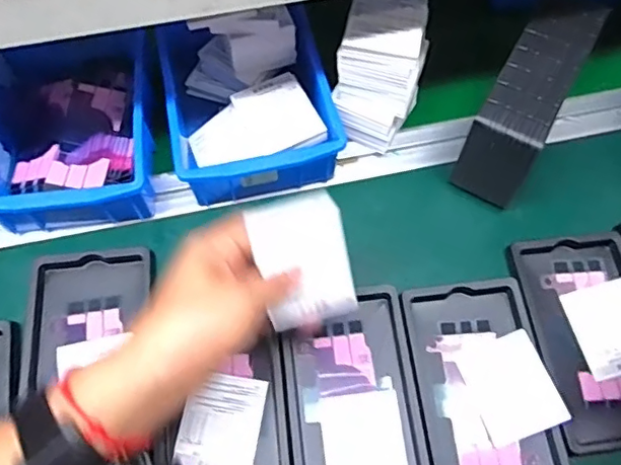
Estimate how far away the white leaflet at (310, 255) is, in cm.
36.9
